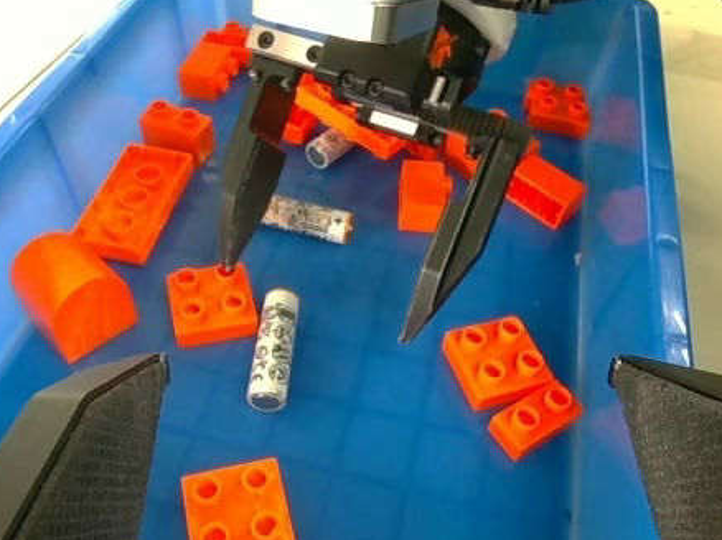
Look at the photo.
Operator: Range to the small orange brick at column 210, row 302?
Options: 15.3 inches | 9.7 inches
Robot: 9.7 inches
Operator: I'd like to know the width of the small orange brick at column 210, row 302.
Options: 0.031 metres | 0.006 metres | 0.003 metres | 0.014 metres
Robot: 0.031 metres
